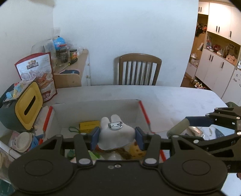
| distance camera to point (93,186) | 4.2 cm |
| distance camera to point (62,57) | 73.5 cm |
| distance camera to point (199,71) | 211.9 cm |
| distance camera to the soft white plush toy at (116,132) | 13.5 cm |
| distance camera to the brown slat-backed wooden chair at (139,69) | 114.8 cm |
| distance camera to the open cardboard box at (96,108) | 33.3 cm |
